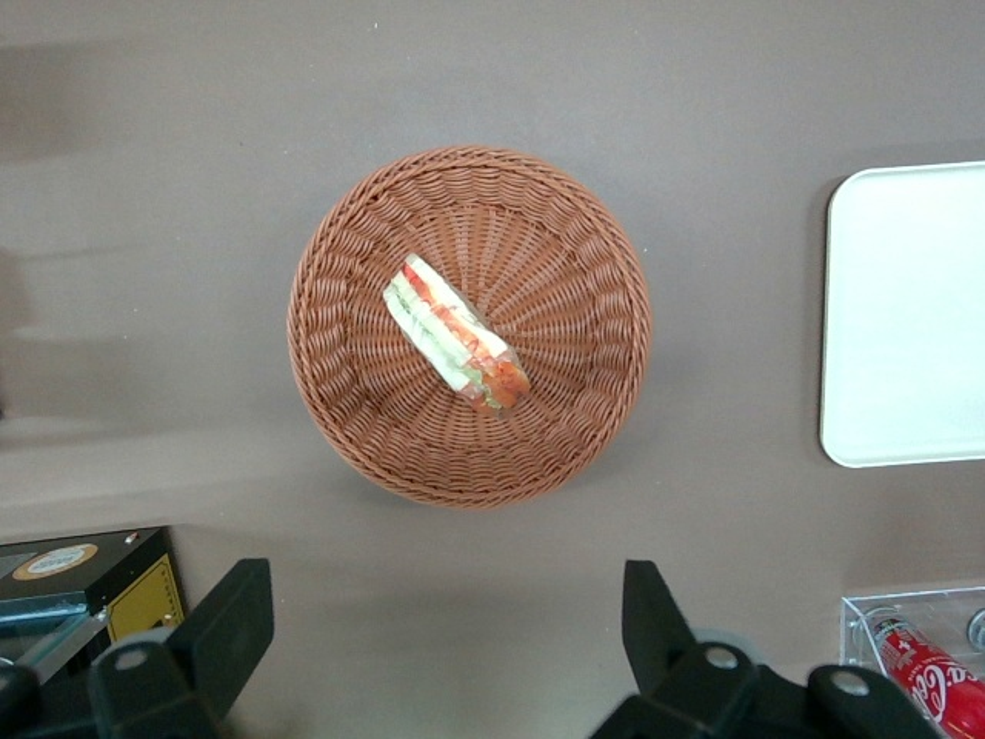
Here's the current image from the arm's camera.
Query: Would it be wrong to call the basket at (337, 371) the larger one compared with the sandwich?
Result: no
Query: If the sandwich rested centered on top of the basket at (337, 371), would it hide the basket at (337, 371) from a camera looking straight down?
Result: no
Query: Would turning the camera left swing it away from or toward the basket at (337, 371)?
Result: toward
